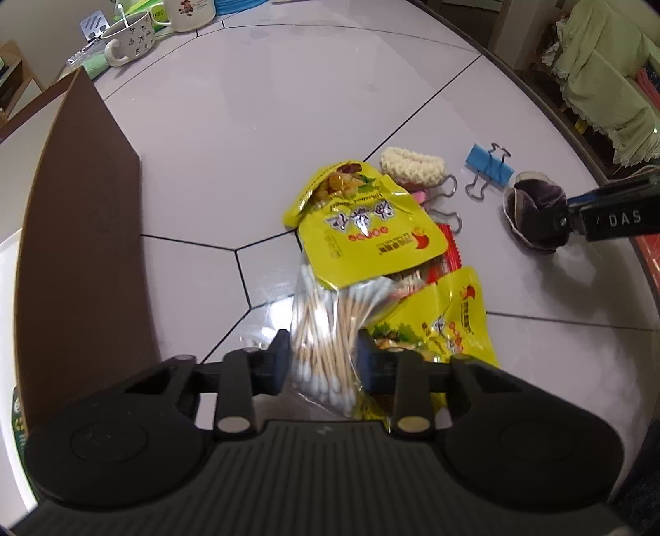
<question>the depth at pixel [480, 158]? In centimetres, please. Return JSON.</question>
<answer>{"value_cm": 22.1}</answer>
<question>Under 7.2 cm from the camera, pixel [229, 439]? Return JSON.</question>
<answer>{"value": true}</answer>
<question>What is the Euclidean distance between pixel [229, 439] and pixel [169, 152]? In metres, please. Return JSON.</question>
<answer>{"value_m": 0.267}</answer>
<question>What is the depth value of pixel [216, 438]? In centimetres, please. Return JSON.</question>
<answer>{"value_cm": 5.6}</answer>
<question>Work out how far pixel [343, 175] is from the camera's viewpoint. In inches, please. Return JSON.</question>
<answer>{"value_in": 7.8}</answer>
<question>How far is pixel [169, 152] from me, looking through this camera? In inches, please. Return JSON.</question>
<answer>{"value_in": 9.7}</answer>
